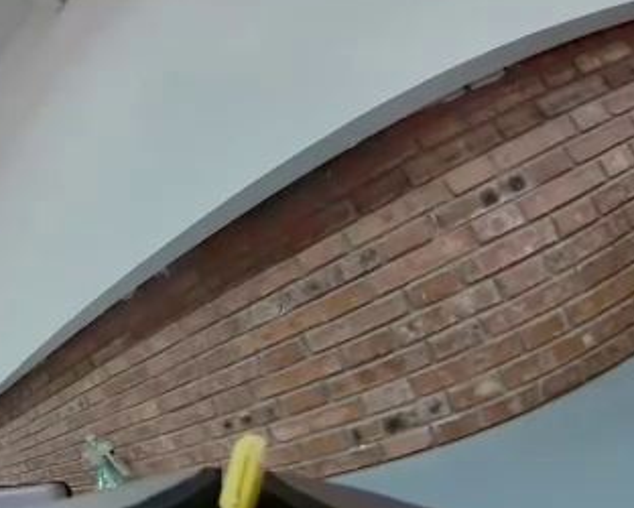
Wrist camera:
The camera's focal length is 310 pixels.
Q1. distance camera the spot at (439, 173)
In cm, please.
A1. 67.6 cm from the camera.

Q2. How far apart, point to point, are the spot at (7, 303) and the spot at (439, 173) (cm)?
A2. approx 141.4 cm

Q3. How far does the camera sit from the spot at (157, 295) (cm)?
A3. The depth is 77.2 cm.

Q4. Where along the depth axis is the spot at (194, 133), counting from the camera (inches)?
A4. 25.7 in, roughly.

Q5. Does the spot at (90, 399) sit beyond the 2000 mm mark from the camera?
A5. no

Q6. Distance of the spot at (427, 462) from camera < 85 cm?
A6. yes

